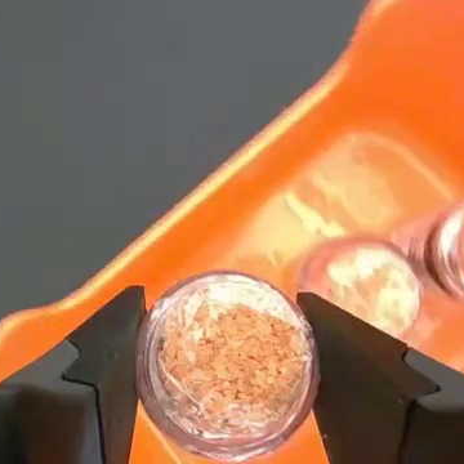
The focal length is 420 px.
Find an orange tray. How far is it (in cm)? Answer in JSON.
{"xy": [414, 130], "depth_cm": 18.3}
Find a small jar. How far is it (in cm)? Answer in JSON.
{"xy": [228, 365], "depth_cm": 7.5}
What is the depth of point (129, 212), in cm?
21.0
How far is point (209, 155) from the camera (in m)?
0.21
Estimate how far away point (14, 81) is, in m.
0.23
